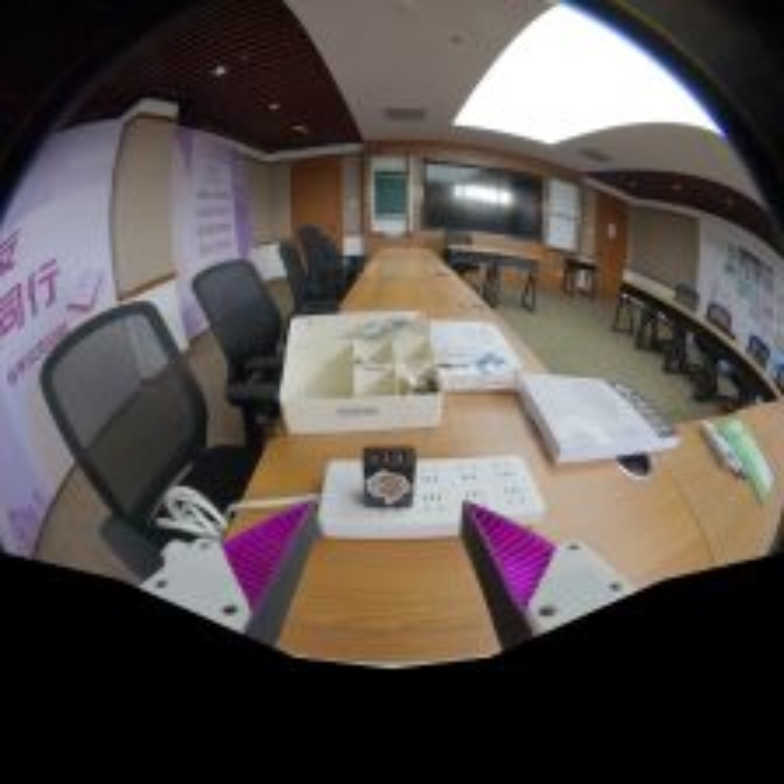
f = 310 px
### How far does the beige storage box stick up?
Its top is 0.10 metres up.

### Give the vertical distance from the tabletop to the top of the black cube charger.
It reaches 0.08 metres.

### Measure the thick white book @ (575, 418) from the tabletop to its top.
It stands 0.03 metres high.

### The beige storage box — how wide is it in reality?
That'd be about 0.22 metres.

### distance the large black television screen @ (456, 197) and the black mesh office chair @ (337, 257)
My estimate is 2.99 metres.

